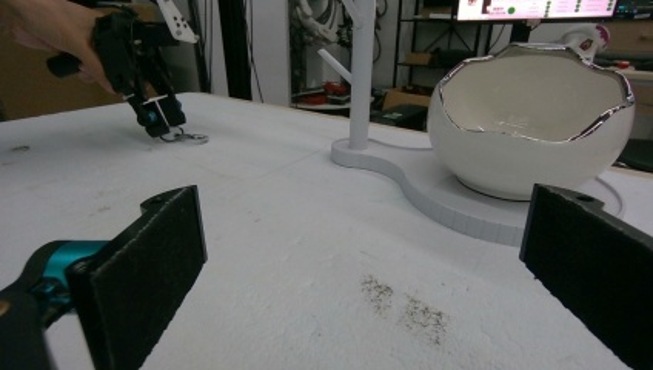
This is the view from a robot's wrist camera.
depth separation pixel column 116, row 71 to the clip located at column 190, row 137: 0.074m.
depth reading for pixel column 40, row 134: 0.449m.
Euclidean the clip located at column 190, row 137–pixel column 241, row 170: 0.136m.
